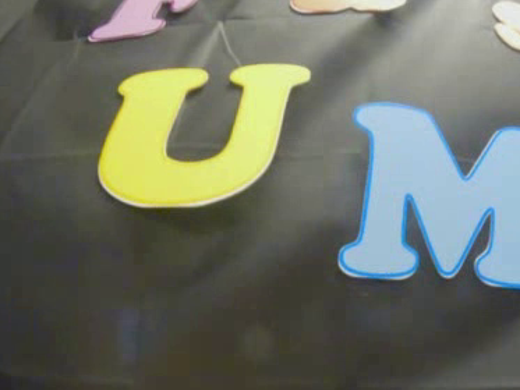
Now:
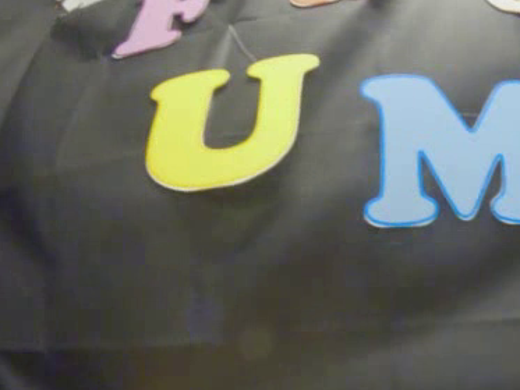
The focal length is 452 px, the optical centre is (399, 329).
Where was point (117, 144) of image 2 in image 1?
[71, 138]
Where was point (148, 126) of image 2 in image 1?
[109, 122]
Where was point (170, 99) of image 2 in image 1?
[138, 96]
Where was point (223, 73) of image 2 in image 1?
[202, 74]
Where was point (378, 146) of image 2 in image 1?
[363, 183]
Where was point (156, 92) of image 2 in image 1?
[125, 85]
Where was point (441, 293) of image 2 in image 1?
[410, 353]
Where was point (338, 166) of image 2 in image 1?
[314, 199]
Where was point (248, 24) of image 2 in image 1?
[240, 23]
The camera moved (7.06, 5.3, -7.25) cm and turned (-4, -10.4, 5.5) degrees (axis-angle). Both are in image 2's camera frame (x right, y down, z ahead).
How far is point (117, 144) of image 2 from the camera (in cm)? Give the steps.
Same point in image 1: (71, 138)
Lens distortion: too large to triangulate
Depth ≈ 67.5 cm
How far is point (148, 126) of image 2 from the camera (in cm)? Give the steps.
Same point in image 1: (109, 122)
Lens distortion: too large to triangulate
Depth ≈ 68.2 cm
